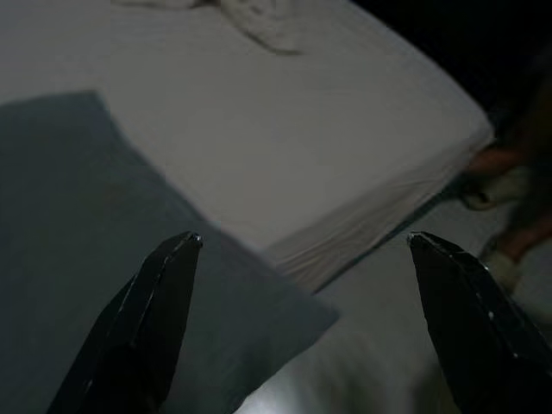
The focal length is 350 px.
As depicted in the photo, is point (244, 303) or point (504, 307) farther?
point (244, 303)

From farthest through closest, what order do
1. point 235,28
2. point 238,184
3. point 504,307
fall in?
1. point 235,28
2. point 238,184
3. point 504,307

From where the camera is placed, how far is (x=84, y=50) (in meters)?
0.590

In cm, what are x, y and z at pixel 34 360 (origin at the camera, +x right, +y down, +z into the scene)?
(-16.2, 10.4, 23.5)

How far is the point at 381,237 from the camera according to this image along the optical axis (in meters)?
0.705

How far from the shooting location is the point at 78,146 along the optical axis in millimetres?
354

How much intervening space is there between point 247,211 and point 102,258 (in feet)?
0.649

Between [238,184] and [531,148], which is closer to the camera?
[238,184]

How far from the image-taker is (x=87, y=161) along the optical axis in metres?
0.343

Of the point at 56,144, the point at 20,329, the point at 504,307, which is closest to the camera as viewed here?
the point at 504,307

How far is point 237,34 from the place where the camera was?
28.77 inches

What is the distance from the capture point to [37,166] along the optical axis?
12.63 inches

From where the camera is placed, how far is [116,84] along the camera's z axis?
0.547 meters

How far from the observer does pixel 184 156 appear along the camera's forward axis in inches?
18.82

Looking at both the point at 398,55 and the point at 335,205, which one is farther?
the point at 398,55

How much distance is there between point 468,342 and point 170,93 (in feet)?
1.857

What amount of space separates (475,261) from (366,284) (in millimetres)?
858

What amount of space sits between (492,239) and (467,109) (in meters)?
0.452

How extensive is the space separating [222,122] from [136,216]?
0.268 meters

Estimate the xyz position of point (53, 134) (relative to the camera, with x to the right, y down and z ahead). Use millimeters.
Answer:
(-225, -71, 355)

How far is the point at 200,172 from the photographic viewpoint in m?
0.467

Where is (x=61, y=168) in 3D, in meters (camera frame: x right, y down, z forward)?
(-0.200, -0.033, 0.326)

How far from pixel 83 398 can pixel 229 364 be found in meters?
0.222
